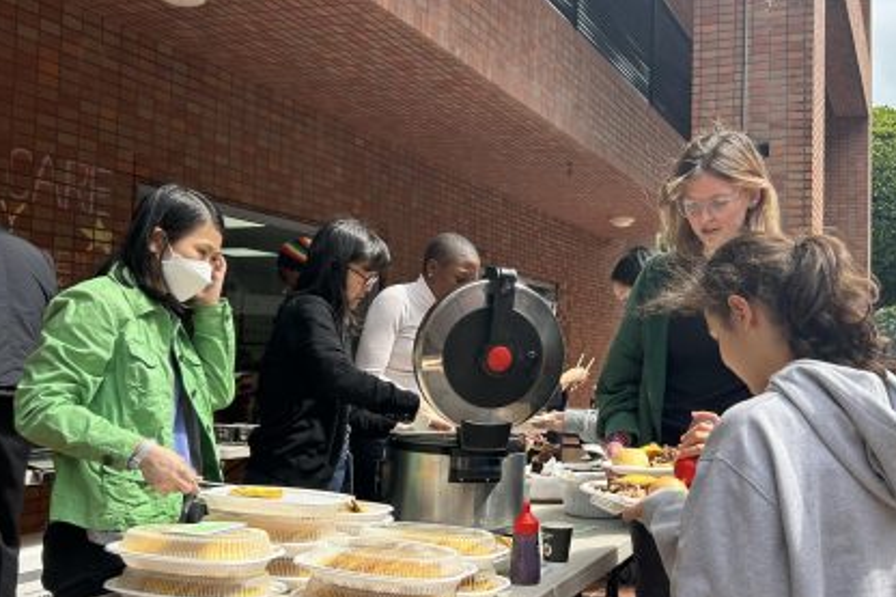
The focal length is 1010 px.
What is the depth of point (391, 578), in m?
2.037
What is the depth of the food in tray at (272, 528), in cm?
244.3
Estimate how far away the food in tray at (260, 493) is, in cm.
255.9
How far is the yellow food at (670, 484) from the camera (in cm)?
243.9
